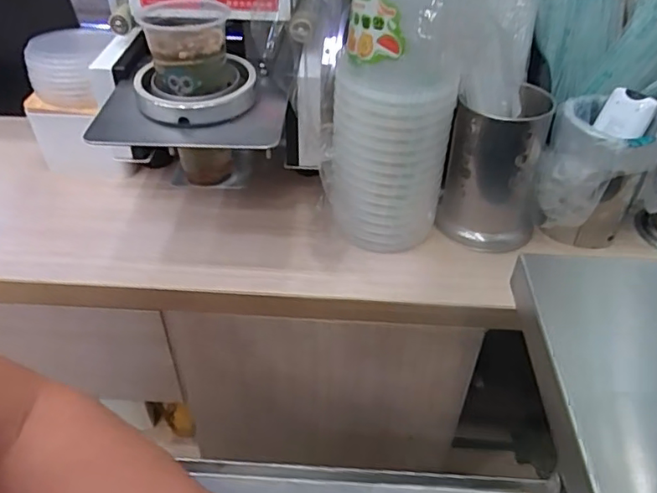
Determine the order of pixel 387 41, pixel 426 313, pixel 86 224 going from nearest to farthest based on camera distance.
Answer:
pixel 387 41, pixel 426 313, pixel 86 224

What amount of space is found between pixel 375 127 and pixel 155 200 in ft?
0.99

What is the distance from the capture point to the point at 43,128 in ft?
2.29

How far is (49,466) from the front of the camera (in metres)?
0.30

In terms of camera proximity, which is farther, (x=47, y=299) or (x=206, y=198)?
(x=206, y=198)

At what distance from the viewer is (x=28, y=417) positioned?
0.30m

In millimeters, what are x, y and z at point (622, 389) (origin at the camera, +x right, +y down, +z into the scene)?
(155, 75, 293)

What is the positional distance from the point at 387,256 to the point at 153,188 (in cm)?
31.1

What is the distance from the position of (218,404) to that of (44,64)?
456 millimetres

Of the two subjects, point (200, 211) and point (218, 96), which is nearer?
point (218, 96)

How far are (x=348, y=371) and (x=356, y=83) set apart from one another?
33.5 cm

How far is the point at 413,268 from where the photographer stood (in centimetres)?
60.5

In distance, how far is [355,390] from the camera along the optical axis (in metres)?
0.69

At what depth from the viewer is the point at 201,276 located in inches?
23.41

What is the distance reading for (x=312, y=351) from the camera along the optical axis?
644 mm

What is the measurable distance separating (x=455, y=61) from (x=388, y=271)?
22.6 centimetres

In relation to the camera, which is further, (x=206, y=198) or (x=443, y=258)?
(x=206, y=198)

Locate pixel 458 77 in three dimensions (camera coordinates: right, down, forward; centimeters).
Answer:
(12.6, -16.4, 53.1)

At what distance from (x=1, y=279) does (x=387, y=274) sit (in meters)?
0.41

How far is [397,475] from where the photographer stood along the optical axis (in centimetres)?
56.0

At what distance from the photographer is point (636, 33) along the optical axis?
26.30 inches

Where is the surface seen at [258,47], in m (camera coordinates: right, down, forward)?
(-0.075, -0.212, 0.586)

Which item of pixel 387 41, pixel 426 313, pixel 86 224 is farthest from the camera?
pixel 86 224
